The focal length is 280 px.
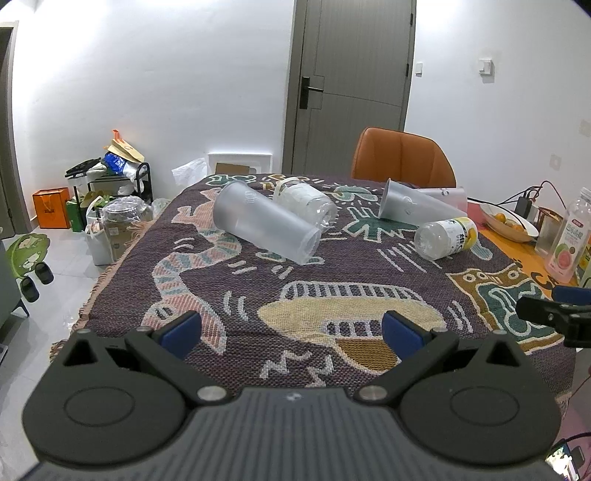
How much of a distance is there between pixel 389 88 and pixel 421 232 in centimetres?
173.7

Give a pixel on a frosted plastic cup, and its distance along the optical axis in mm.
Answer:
(264, 229), 372 mm

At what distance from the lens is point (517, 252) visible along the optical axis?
496 millimetres

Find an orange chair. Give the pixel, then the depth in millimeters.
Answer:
(403,159), 1006 millimeters

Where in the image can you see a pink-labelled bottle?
(571,241)

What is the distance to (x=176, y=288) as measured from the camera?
30.6cm

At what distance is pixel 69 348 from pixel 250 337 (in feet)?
0.67

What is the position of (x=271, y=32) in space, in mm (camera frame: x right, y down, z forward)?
(-139, -1413, 1401)

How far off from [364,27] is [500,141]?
1.24 meters

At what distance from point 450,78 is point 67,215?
294.4cm

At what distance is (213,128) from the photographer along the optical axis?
5.624 ft

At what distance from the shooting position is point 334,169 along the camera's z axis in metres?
1.93

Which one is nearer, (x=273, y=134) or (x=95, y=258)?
(x=95, y=258)

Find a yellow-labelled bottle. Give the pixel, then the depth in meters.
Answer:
(445, 237), 0.385 meters

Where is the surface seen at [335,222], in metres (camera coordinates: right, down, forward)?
(0.079, -0.044, 0.498)

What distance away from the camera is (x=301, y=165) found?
74.98 inches

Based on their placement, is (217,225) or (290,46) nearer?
(217,225)

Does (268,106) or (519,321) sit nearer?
(519,321)

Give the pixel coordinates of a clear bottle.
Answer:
[307, 205]

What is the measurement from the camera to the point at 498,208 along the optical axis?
645 mm

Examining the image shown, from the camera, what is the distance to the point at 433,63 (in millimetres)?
1291

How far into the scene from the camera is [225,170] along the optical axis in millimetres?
1830
